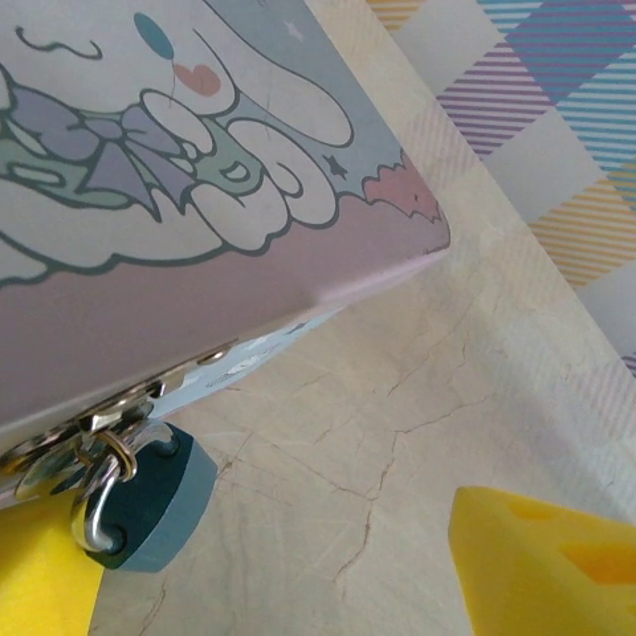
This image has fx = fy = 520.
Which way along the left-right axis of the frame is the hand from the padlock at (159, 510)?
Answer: right
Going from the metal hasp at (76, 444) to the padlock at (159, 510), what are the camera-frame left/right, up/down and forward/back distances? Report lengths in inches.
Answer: right 0.3, down 0.6, forward 0.5
